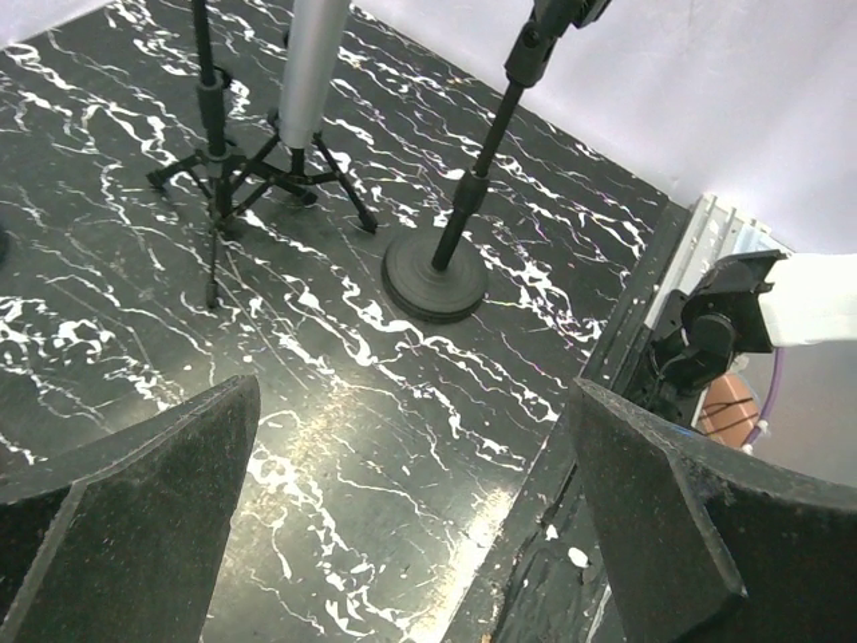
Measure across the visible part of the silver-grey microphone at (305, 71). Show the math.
Physical span ~ 3.1 cm
Edges: (286, 67), (331, 77)
Span in pixels = sqrt((331 - 286)**2 + (77 - 67)**2) = 46 px
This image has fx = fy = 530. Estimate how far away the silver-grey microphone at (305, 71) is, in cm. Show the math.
Depth = focal length * physical span / span in pixels = 530 * 3.1 / 46 = 35.7 cm
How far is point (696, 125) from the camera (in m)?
0.637
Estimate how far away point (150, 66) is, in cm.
59.7
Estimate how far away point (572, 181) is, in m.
0.657
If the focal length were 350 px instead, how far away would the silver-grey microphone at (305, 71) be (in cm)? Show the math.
Depth = focal length * physical span / span in pixels = 350 * 3.1 / 46 = 23.6 cm
